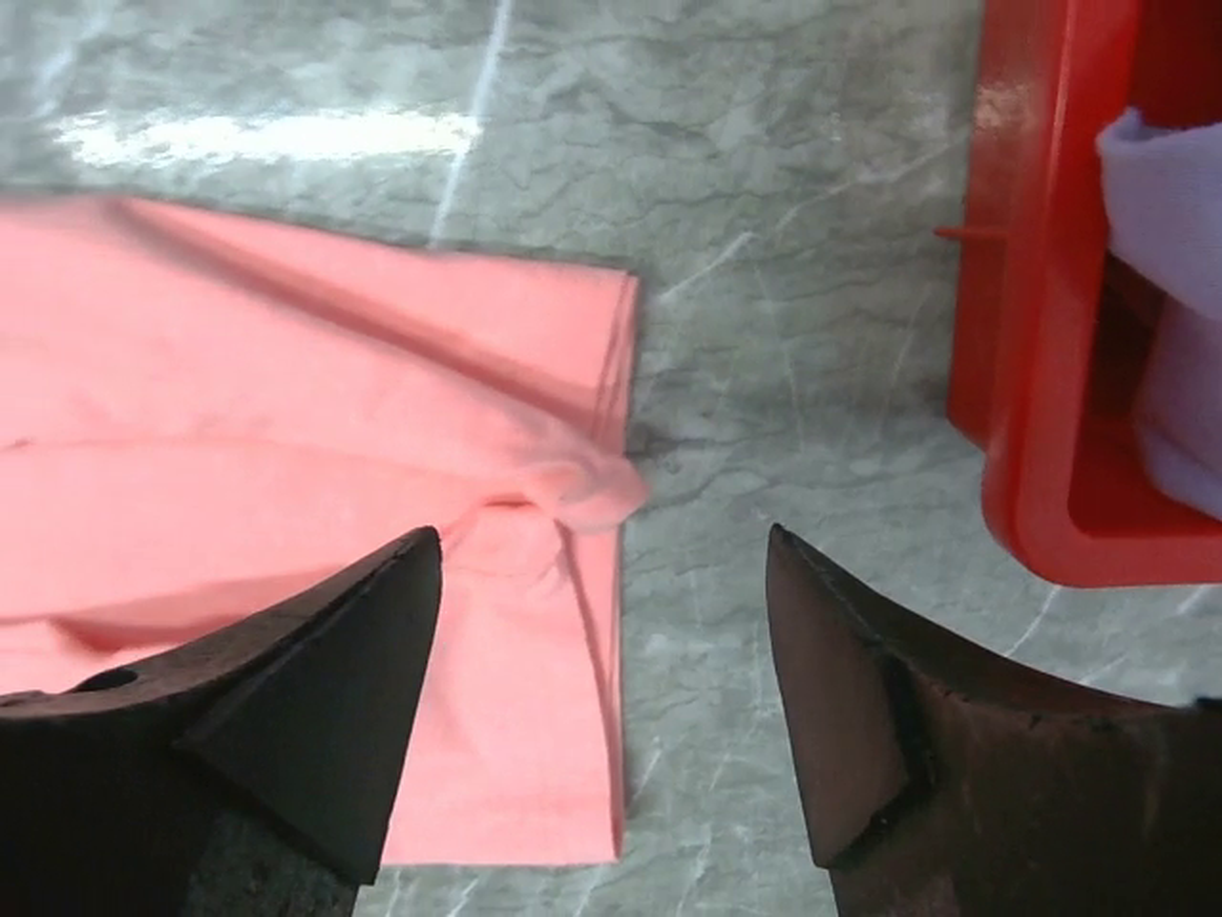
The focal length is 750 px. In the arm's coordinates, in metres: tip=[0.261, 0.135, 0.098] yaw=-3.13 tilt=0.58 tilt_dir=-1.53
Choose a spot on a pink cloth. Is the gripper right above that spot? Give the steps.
Pink cloth: pixel (256, 400)
Spot straight below the gripper: (618, 431)
Error right in the picture ≈ -0.111 m
Error up in the picture ≈ 0.011 m
Picture right, in the arm's axes = (cos(yaw), sin(yaw)) = (cos(-3.13), sin(-3.13)) = (-1.000, -0.012)
Picture up, in the arm's axes = (-sin(yaw), cos(yaw)) = (0.012, -1.000)
Move = error right × picture right + error up × picture up = -0.111 × (-1.000, -0.012) + 0.011 × (0.012, -1.000) = (0.111, -0.010) m
New position = tip + move = (0.261, 0.135) + (0.111, -0.010) = (0.372, 0.125) m
Length of the move = √(0.111² + (-0.010)²) = 0.111 m
Lined up (within 0.02 m)? 0.111 ≥ 0.02, so no
